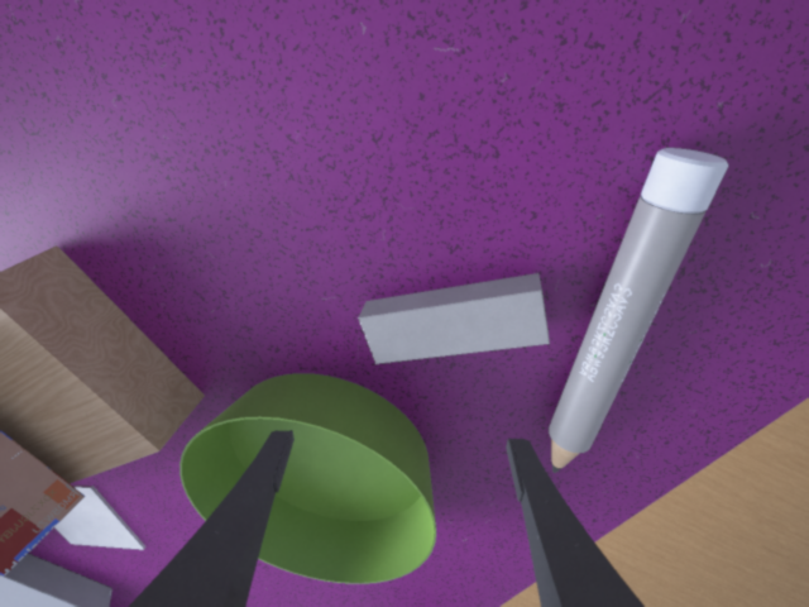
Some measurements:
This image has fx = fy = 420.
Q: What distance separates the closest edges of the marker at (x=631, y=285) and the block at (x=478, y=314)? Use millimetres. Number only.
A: 14
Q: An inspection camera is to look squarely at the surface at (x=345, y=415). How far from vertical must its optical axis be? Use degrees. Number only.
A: 78
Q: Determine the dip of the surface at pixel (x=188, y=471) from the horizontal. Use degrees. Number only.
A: 77
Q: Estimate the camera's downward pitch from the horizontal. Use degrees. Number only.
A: 57
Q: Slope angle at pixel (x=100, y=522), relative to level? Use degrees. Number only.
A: 0
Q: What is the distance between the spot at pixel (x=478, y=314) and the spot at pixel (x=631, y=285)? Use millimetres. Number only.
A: 52
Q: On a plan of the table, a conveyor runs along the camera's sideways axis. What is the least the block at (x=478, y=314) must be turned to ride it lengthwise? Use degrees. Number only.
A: 16
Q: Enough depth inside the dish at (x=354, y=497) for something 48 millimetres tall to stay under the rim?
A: no
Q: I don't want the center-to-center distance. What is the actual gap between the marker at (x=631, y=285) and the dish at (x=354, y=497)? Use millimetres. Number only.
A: 59
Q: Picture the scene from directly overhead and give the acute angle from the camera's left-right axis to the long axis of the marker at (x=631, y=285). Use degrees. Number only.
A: 85
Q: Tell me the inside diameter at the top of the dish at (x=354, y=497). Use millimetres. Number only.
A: 128
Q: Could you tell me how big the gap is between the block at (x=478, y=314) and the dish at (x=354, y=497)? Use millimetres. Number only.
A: 26
